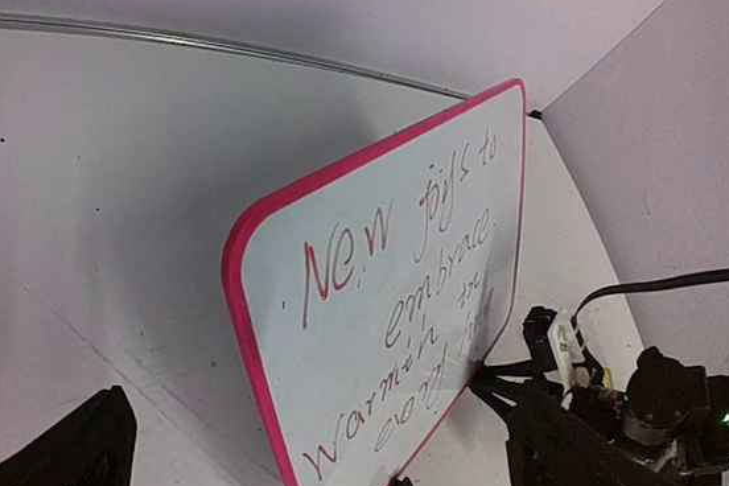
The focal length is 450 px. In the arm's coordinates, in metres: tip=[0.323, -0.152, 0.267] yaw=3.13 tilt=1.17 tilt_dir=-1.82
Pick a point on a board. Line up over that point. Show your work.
Board: at (369, 274)
Where the gripper would land: (153, 452)
Gap right in the picture ~ 0.065 m
Gap up in the picture ~ 0.087 m
Picture right, in the arm's axes = (cos(yaw), sin(yaw)) = (cos(3.13), sin(3.13)) = (-1.000, 0.012)
Picture up, in the arm's axes = (-sin(yaw), cos(yaw)) = (-0.012, -1.000)
Move = gap right * picture right + gap up * picture up = 0.065 * (-1.000, 0.012) + 0.087 * (-0.012, -1.000) = (-0.066, -0.086) m
New position = tip + move = (0.323, -0.152) + (-0.066, -0.086) = (0.257, -0.238) m
Distance to move = sqrt((-0.066)**2 + (-0.086)**2) = 0.108 m
Lined up to begin with (within 0.02 m)? 0.108 >= 0.02, so no
